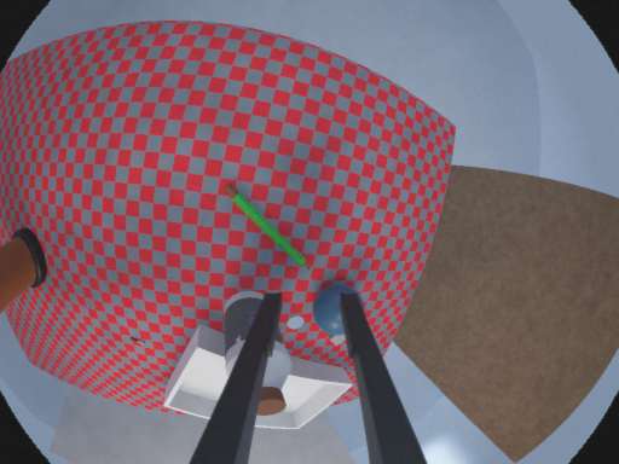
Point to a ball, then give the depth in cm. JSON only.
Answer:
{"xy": [330, 308], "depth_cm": 23.5}

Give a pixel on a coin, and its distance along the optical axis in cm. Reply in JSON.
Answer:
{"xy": [295, 322], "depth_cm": 28.6}

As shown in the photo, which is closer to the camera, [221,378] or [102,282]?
[102,282]

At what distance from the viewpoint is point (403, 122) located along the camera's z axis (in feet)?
0.842

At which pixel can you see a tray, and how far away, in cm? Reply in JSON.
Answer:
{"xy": [213, 380], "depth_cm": 27.0}

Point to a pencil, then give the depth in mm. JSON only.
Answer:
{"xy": [265, 225], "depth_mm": 227}

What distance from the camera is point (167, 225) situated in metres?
0.199

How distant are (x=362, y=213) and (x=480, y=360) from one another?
0.557 m

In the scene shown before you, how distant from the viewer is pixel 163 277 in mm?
211

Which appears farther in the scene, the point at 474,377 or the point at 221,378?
the point at 474,377

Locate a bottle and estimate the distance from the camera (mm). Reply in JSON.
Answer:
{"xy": [236, 335], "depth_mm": 180}

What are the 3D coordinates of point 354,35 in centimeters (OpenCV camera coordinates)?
(24.8, -107.6, 81.9)

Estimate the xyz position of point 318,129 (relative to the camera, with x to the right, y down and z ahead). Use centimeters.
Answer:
(1.0, -11.5, 22.5)

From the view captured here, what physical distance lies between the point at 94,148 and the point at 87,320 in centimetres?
24.7

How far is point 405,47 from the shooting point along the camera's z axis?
3.016 ft

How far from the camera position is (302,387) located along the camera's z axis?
0.338 metres

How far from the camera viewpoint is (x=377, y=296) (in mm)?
328

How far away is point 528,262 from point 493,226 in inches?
5.67

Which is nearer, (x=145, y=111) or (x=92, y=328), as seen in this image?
(x=145, y=111)

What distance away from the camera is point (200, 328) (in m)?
0.234

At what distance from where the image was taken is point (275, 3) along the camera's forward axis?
64.1 centimetres

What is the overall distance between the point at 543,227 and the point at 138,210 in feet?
2.441
